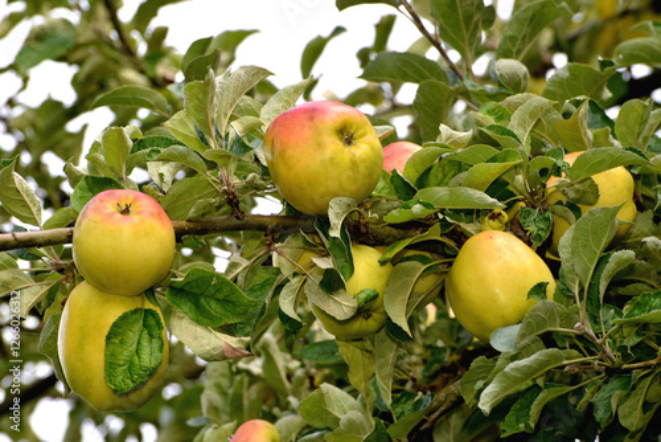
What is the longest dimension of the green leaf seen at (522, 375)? 2.6 in
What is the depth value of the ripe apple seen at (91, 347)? 26.5 in
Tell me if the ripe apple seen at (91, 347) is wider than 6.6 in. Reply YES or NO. NO
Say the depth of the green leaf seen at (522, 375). 25.5 in
